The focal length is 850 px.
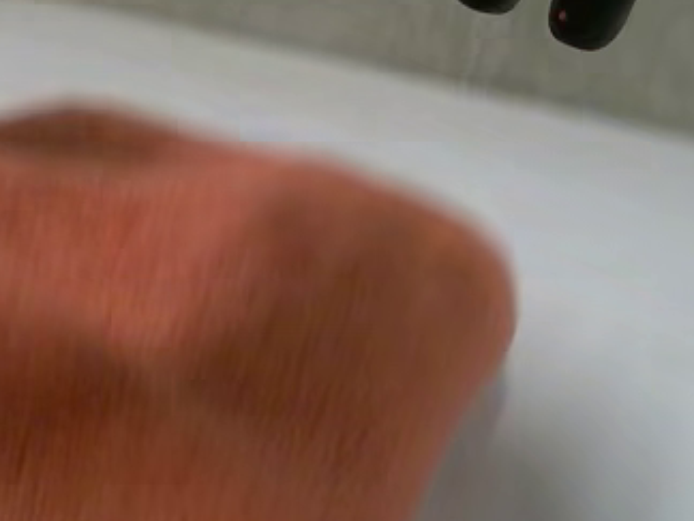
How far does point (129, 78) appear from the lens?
0.630 metres

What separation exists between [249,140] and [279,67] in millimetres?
155

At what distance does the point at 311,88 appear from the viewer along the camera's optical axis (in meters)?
0.637

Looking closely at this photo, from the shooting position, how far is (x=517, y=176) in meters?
0.524

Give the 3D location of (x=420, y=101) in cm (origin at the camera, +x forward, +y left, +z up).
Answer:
(62.8, -5.2, 11.6)

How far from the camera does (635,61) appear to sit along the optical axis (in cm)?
60.7

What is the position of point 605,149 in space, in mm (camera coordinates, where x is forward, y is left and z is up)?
(575, -166, 73)

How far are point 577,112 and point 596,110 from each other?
13 mm

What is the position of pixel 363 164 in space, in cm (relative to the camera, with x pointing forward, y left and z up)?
(52.1, -0.9, 5.9)

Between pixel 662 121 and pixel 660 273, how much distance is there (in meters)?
0.212

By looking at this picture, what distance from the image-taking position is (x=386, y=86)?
653mm

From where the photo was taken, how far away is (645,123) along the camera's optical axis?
0.615 m

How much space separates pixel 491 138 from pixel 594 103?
0.101 m

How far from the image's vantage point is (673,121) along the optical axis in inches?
23.95

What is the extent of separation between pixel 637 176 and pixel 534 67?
138mm

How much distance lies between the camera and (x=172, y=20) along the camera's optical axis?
75.8cm

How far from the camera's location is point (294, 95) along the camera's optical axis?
0.620 metres
